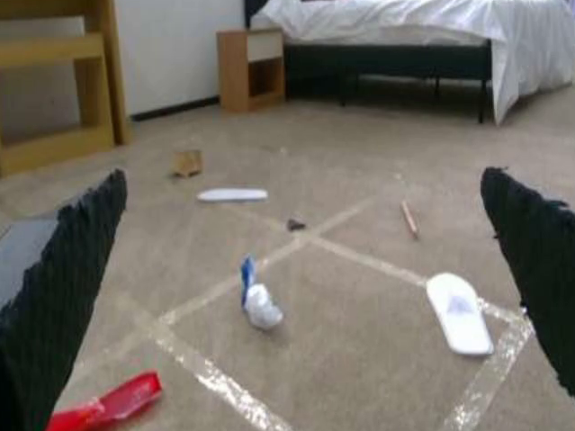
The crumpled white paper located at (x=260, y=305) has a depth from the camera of 95 centimeters.
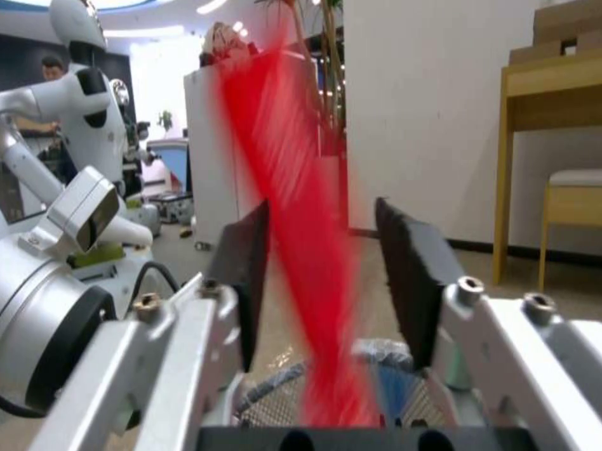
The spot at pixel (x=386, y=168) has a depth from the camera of 225 centimeters.
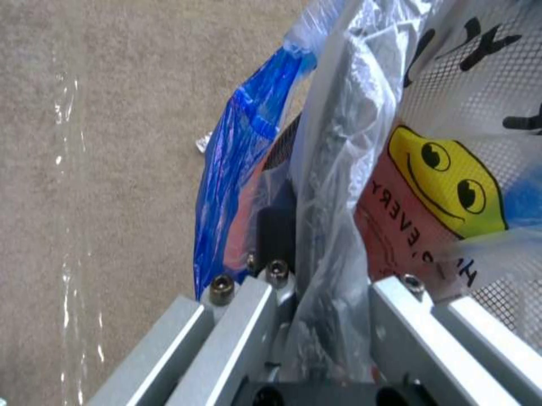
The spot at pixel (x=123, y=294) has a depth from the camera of 35 centimeters.
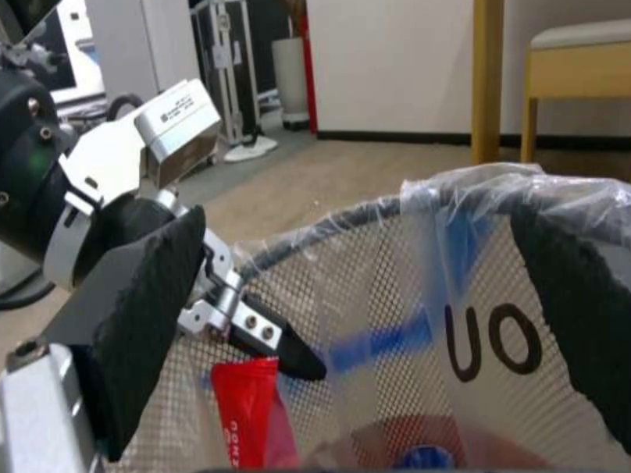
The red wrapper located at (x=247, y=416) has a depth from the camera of 20 centimeters.
